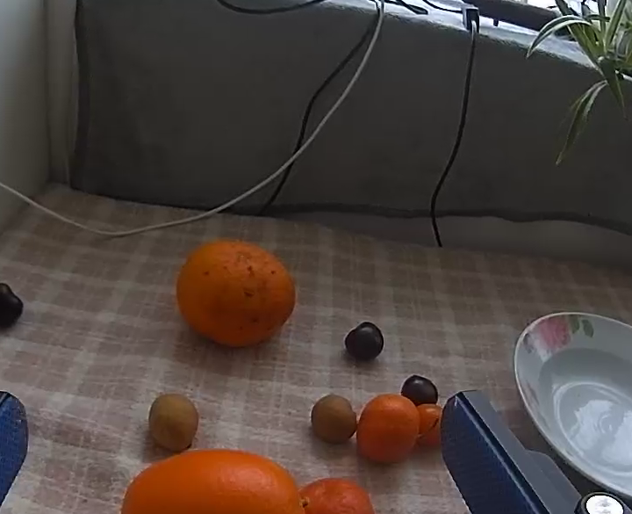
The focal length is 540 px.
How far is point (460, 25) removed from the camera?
17.04 inches

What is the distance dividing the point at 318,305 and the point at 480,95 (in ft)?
0.77

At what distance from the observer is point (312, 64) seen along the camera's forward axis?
0.43m

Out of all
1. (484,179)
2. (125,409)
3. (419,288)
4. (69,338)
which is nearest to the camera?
(125,409)

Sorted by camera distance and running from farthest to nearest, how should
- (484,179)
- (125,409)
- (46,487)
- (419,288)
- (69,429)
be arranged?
1. (484,179)
2. (419,288)
3. (125,409)
4. (69,429)
5. (46,487)

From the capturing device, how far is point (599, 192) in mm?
492

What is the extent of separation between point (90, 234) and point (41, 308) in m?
0.10

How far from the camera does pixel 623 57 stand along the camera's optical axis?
1.107 ft

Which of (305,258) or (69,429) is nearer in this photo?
(69,429)

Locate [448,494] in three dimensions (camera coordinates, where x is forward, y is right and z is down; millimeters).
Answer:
(268, 76, 127)

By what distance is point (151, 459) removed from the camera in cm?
25.1

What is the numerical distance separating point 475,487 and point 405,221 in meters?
0.42

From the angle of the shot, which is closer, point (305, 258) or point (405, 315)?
point (405, 315)

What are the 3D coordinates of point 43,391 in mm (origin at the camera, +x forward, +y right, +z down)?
(273, -153, 78)

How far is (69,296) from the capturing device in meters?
0.35

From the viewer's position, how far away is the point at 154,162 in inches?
18.75

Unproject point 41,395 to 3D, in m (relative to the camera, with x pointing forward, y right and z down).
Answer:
(0.268, -0.152, 0.080)

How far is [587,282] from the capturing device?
0.49 m

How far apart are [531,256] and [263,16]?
339 mm

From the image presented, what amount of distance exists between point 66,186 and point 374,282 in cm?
29.5

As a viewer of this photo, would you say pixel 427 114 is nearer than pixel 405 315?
No

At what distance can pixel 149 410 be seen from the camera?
28.0 centimetres

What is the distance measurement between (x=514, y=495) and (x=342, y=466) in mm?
208
